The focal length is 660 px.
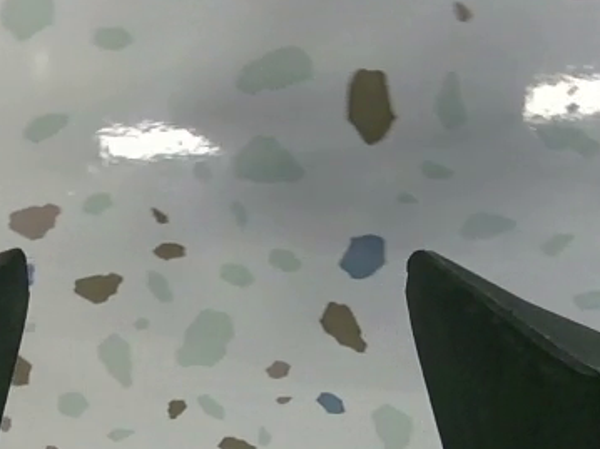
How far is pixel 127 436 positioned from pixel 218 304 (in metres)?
0.074

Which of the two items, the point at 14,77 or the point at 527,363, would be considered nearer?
the point at 527,363

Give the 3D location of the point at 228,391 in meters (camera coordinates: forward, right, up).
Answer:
(0.229, -0.025, -0.058)

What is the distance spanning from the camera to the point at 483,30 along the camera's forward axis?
16.5 cm

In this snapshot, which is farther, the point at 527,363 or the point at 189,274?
the point at 189,274

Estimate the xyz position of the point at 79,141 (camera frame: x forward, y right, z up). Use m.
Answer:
(0.194, -0.068, 0.026)

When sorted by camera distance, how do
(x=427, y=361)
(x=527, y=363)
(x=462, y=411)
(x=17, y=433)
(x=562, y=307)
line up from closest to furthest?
(x=527, y=363), (x=462, y=411), (x=427, y=361), (x=562, y=307), (x=17, y=433)

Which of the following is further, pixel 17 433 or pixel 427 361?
pixel 17 433

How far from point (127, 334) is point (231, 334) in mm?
38

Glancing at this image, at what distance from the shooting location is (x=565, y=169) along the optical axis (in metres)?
0.177

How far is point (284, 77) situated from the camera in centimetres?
17.7

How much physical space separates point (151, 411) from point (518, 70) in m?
0.168

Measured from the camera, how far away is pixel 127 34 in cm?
17.7

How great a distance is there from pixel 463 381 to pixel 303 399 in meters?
0.111

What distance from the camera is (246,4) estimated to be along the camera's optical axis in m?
0.169

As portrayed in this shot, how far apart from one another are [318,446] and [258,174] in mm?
102

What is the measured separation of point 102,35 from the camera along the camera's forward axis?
17.9cm

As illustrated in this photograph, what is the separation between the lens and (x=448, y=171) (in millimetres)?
182

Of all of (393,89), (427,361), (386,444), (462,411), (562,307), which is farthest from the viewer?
(386,444)

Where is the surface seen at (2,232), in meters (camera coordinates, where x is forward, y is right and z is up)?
(0.215, -0.101, -0.003)

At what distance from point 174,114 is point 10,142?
0.057 meters

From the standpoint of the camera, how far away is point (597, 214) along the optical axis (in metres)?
0.182

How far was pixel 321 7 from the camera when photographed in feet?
0.549
